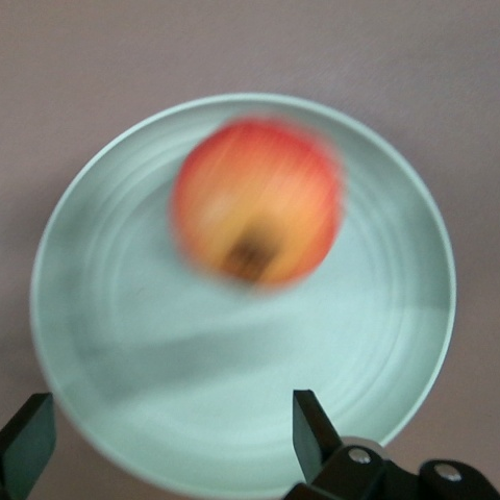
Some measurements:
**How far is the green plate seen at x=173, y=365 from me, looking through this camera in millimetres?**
244

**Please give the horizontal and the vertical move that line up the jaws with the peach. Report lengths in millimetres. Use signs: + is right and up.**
(+33, +82)

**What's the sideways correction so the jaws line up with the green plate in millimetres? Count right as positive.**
-5

